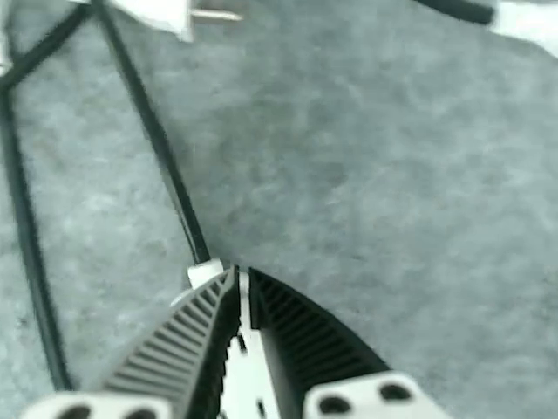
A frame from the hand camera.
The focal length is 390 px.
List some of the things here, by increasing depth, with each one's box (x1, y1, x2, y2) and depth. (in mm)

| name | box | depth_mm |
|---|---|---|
| white plastic connector | [0, 0, 12, 76] | 118 |
| black cable | [0, 4, 91, 92] | 121 |
| white plastic connector | [489, 1, 558, 58] | 123 |
| black cable | [91, 0, 210, 264] | 126 |
| black cable | [0, 92, 72, 390] | 135 |

